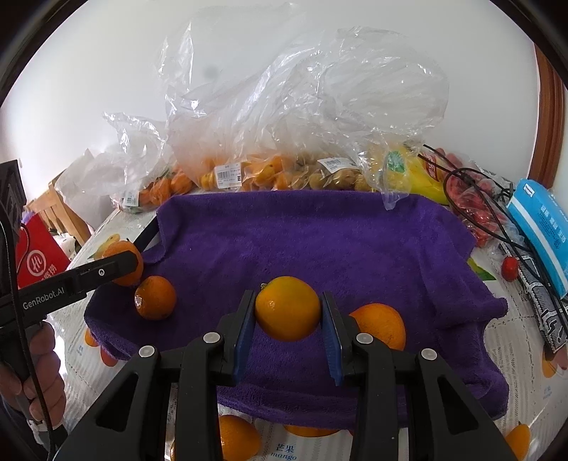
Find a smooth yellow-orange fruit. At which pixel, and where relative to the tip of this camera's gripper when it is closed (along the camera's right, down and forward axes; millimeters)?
(288, 309), offset (-1, -5, -31)

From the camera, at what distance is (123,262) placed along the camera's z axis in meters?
0.141

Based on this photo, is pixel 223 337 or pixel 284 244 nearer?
pixel 223 337

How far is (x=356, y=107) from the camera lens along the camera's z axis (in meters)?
0.195

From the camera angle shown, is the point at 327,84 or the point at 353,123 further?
the point at 353,123

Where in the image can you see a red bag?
[39,262]

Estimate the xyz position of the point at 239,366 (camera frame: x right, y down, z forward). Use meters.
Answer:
(-0.018, 0.045, 0.069)

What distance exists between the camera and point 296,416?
0.095m

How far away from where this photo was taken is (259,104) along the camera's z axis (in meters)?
0.214

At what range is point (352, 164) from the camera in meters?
0.289

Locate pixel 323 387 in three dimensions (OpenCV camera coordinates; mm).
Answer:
(23, 97, 121)

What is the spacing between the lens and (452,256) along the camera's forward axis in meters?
0.146

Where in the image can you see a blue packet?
(540, 227)

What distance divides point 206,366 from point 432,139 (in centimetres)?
45.1

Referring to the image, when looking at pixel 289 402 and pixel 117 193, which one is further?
pixel 117 193

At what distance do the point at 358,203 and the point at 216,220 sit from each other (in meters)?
0.175

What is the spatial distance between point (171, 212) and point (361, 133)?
0.256 meters

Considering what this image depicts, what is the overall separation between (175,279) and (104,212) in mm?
433

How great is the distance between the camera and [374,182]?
209 millimetres

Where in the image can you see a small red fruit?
(510,268)

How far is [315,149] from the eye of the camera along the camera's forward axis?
0.285m
